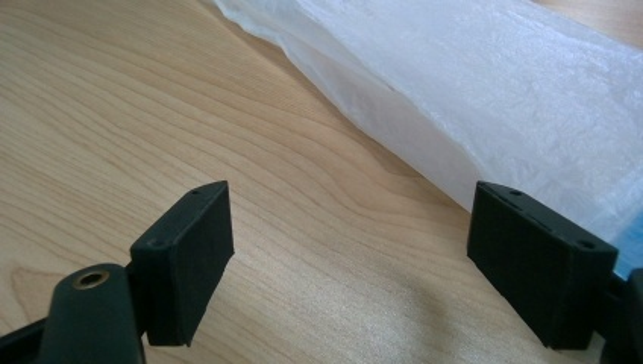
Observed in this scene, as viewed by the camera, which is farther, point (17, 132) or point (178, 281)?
point (17, 132)

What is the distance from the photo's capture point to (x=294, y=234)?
137 mm

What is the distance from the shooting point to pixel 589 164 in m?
0.159

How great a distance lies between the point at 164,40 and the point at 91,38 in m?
0.054

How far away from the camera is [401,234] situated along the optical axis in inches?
5.40

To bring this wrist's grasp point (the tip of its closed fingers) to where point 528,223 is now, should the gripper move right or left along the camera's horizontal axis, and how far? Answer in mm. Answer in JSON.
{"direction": "right", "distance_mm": 39}

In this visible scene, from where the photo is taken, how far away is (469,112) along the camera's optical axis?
0.183m

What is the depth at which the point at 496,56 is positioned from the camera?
0.220 metres

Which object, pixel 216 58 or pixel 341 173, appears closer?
pixel 341 173

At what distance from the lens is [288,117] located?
0.601 ft

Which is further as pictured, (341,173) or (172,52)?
(172,52)

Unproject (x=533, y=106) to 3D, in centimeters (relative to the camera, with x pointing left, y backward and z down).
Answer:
(-12.1, -18.7, -4.3)

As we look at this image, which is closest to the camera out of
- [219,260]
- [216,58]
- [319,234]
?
[219,260]

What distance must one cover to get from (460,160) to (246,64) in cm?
14.6

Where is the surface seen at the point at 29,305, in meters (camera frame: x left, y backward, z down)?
(0.105, -0.118, 0.045)

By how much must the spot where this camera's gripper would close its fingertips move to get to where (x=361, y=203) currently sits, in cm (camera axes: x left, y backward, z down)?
(-0.9, -3.4, 0.3)

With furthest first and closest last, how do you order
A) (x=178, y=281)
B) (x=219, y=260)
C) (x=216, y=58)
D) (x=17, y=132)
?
(x=216, y=58), (x=17, y=132), (x=219, y=260), (x=178, y=281)

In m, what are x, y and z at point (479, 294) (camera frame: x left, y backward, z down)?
(-0.059, -0.121, 0.042)

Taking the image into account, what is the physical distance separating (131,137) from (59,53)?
11.5 centimetres

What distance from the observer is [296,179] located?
0.155 meters

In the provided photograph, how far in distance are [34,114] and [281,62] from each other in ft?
0.477

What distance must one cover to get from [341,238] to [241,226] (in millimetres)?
42

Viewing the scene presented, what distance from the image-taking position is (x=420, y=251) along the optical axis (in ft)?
0.434

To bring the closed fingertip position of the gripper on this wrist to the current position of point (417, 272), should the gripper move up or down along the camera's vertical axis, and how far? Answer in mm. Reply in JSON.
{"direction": "down", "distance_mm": 28}

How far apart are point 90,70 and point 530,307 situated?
262mm

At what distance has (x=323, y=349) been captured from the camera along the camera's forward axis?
0.110 meters

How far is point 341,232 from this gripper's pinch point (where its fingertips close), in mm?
29
